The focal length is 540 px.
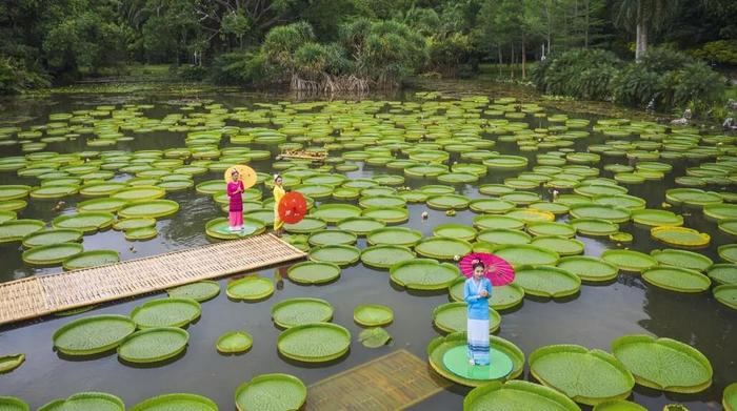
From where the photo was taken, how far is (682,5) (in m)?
34.5

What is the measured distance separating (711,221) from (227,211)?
9.24 meters

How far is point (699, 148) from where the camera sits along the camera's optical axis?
50.6 ft

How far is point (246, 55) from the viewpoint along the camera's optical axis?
3500cm

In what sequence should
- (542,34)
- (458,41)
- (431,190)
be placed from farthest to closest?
(458,41), (542,34), (431,190)

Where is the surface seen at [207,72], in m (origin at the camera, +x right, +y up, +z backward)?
(-12.02, 10.01, -40.59)

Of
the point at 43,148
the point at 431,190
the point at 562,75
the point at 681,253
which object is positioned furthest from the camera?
the point at 562,75

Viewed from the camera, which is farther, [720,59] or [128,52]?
[128,52]

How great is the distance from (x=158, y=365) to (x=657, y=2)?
26.6 m

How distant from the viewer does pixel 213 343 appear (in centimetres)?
636

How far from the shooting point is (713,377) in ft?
18.4

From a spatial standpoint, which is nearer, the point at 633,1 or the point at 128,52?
the point at 633,1

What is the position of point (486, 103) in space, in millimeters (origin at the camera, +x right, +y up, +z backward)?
(5785, 4988, -26484)

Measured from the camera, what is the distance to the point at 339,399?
524cm

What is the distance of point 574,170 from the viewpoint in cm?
1325

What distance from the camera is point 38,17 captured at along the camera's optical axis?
32.9 m

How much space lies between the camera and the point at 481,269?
5285 mm

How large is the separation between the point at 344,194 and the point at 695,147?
10.9 meters

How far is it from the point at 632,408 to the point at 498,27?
37.4 meters

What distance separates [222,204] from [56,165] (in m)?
5.89

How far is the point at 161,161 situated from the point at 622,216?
11249mm

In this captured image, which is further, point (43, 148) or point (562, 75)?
point (562, 75)

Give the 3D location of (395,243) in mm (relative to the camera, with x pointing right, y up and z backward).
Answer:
(446, -629, -9000)
